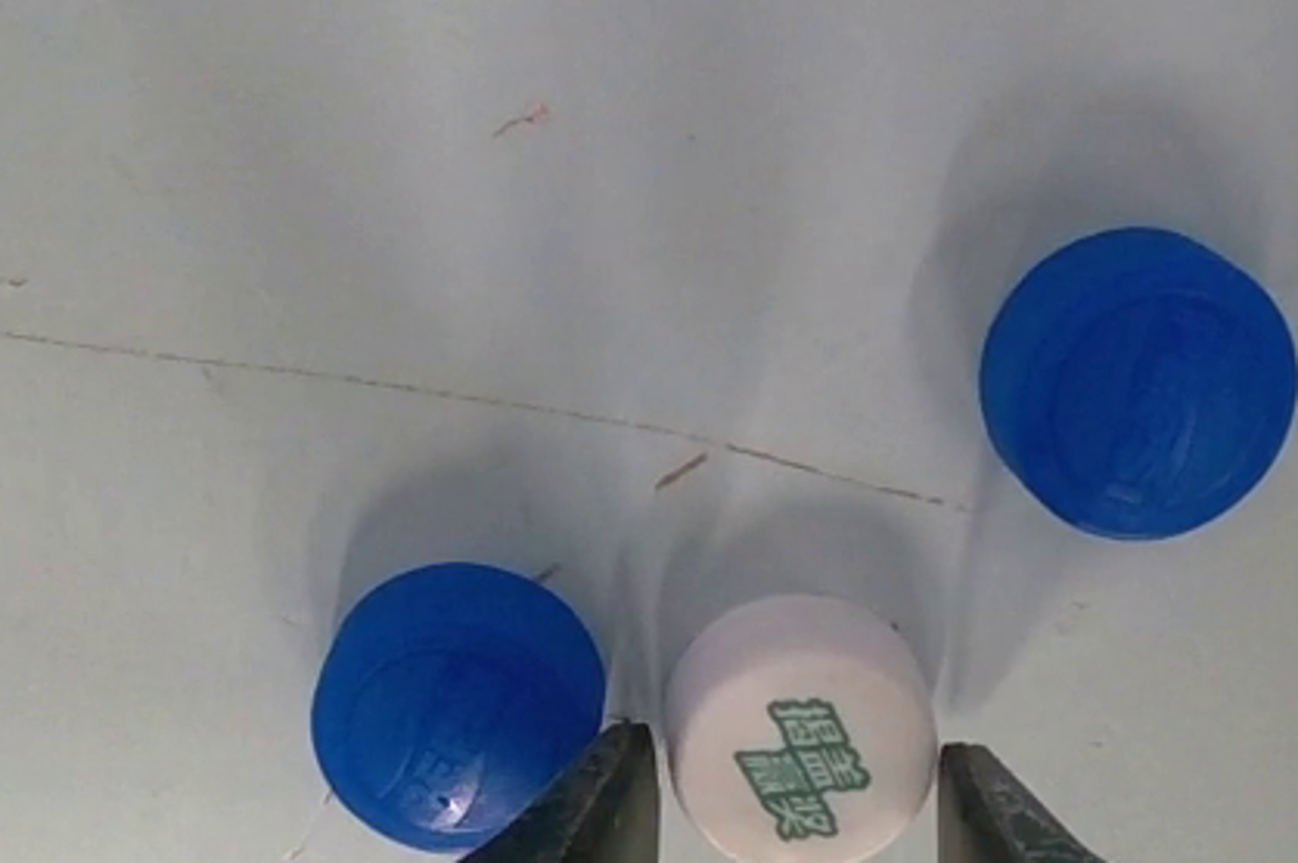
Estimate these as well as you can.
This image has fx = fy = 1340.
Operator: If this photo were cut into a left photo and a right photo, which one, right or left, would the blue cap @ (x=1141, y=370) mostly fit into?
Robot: right
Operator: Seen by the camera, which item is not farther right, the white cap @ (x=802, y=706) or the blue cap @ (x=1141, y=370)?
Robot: the white cap
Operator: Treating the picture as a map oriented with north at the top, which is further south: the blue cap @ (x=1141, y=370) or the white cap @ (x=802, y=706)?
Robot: the white cap
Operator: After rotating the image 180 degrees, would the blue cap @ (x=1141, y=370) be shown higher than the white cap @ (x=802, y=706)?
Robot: no
